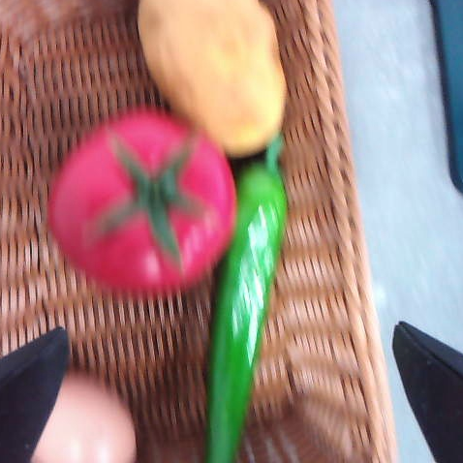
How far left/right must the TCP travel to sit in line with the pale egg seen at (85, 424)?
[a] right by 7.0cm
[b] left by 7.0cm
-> [b]
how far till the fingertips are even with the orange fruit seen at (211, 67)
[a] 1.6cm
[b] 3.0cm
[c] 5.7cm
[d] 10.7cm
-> [d]
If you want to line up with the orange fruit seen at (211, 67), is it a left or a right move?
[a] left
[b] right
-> [a]
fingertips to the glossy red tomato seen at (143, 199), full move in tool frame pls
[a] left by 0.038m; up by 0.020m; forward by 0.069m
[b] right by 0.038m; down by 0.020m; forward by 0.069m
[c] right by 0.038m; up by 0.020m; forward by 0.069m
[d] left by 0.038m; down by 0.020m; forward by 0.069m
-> [a]
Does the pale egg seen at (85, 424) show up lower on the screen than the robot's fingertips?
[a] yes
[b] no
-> [a]
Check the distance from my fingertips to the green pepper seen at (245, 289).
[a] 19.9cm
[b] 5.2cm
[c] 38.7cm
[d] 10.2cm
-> [d]
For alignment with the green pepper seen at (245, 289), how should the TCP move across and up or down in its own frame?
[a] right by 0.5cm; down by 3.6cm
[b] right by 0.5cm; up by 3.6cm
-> [a]
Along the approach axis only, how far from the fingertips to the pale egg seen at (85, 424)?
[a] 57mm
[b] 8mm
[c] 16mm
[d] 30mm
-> [a]
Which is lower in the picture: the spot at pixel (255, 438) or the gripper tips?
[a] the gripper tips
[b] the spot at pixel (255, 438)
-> [b]
